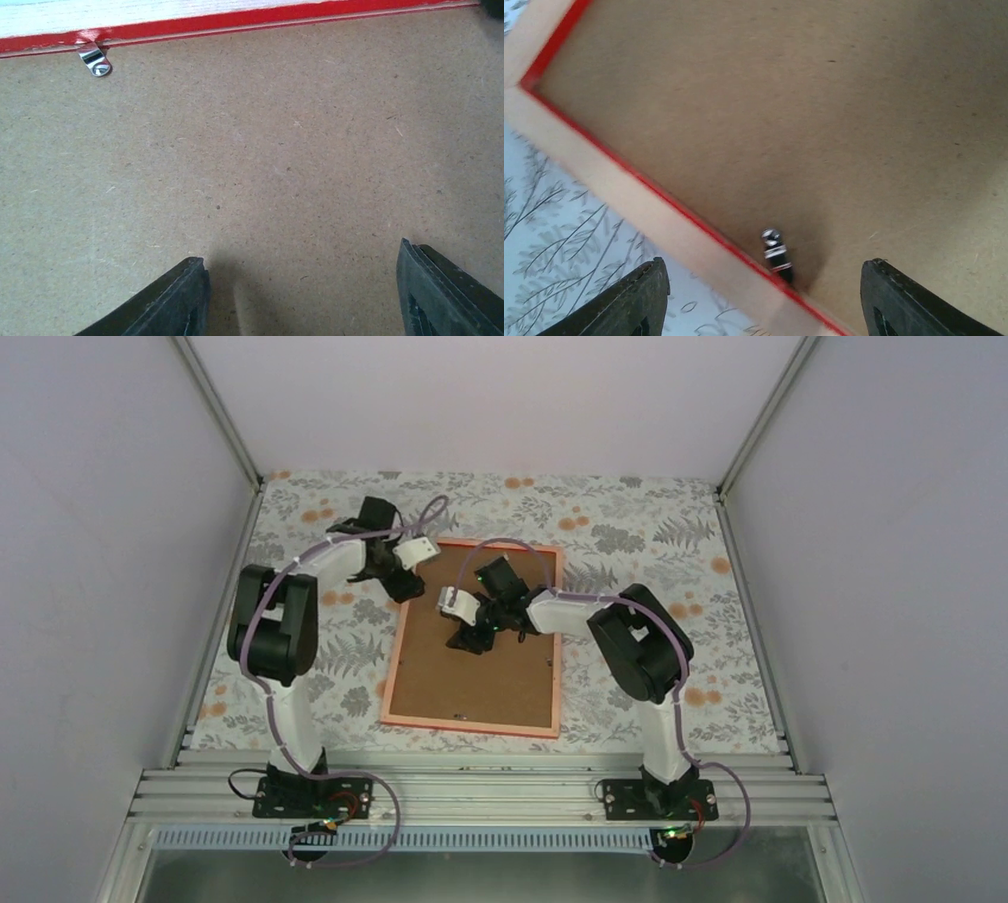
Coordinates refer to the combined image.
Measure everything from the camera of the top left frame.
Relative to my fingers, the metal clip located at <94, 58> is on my left.
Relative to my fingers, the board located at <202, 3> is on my left.
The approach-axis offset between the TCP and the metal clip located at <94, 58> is 56 millimetres.
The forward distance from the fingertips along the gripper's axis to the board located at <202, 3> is 71 millimetres.
